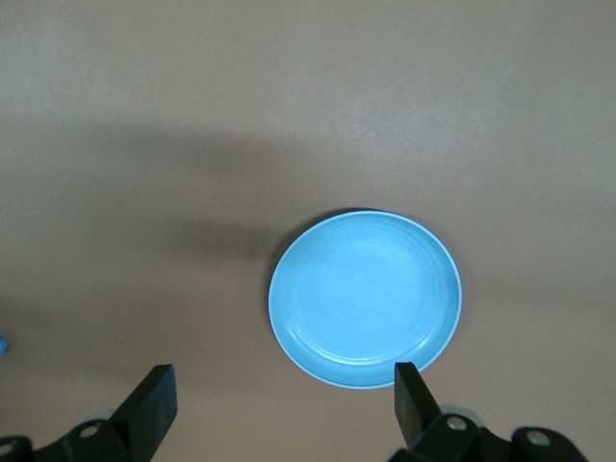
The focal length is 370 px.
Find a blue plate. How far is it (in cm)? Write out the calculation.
Location: (367, 288)
Edges: (278, 341), (450, 257)
Span in the image = √((450 − 278)² + (341 − 257)²) = 191 px
Actual span ≈ 19.4 cm
Depth = focal length × actual span ÷ span in the image = 370 × 19.4 ÷ 191 = 37.6 cm
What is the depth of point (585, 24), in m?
0.334
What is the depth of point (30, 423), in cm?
44.7
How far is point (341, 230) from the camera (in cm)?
37.7
